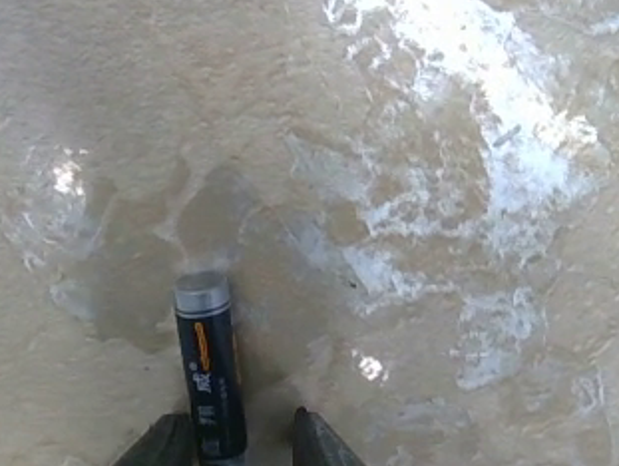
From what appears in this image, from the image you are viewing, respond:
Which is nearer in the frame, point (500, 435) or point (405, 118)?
point (405, 118)

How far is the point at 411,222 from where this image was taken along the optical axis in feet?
0.46

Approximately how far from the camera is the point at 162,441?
120 mm

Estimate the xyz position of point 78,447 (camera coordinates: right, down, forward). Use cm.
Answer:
(-4.5, 4.1, 14.5)

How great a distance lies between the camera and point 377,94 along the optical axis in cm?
13.3

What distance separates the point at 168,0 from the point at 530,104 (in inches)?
2.41

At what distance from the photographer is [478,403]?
6.00 inches

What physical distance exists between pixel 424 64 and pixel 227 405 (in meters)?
0.07

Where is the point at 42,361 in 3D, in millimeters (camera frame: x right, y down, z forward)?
(-49, 23, 139)

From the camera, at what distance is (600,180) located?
0.14 meters

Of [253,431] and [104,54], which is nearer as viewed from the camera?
[104,54]

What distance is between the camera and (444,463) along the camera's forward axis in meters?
0.16

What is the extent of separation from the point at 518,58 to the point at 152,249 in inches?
2.68

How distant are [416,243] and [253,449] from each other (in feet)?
0.17

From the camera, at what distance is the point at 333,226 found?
0.14 m

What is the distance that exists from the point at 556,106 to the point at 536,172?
1.1cm

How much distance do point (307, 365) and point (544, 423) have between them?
0.05 metres

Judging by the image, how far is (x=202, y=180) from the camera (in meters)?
0.13

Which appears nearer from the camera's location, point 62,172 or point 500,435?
point 62,172

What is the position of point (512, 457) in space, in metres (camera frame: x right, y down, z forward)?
(0.041, 0.045, 0.157)

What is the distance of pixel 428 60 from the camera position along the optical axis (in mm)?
132
